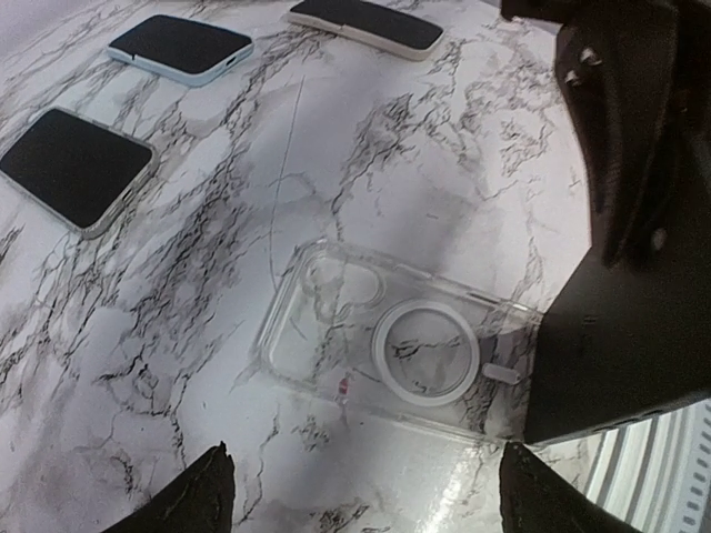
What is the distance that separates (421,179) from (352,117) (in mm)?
71

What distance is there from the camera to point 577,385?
0.385ft

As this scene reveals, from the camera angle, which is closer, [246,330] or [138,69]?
[246,330]

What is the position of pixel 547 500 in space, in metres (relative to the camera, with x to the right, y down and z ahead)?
(0.039, 0.048, 0.063)

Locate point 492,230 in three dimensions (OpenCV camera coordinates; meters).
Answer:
(0.081, -0.027, 0.223)

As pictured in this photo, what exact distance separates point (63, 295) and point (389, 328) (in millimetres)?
187

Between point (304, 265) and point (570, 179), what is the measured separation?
0.701ft

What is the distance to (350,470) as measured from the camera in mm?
154

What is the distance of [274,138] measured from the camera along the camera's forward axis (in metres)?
0.235

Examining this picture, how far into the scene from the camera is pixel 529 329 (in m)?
0.195

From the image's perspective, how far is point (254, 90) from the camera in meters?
0.257

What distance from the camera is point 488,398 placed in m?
0.176

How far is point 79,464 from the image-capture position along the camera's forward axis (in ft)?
0.436

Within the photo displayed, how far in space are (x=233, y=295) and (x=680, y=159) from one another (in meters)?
0.192

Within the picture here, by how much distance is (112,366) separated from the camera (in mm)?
158

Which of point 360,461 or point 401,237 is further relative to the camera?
point 401,237

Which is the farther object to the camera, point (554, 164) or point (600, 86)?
point (554, 164)
